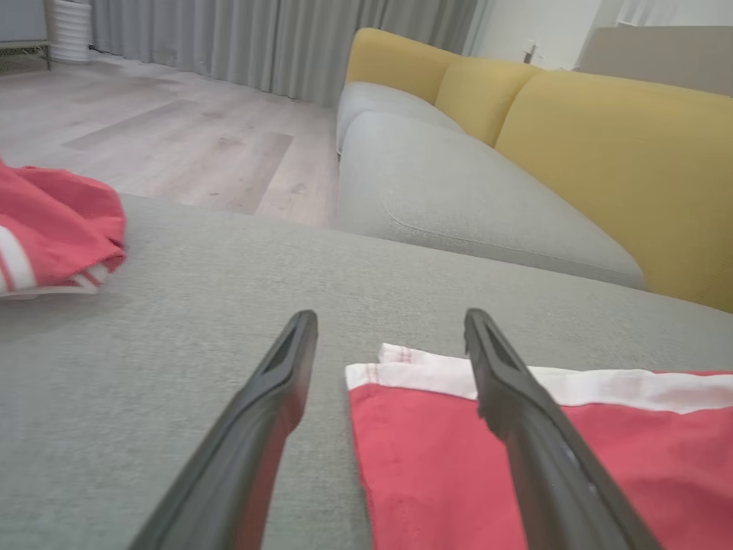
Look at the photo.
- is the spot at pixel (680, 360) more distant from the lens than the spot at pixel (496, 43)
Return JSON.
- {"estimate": false}
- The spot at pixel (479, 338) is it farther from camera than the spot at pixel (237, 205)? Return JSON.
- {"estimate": false}
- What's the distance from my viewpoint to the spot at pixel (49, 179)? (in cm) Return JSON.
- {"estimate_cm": 25.7}
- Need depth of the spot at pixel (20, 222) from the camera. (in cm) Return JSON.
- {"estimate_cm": 21.8}
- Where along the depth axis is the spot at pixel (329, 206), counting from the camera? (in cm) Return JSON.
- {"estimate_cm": 146.4}
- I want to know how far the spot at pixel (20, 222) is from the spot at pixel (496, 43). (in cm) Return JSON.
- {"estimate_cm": 301.4}
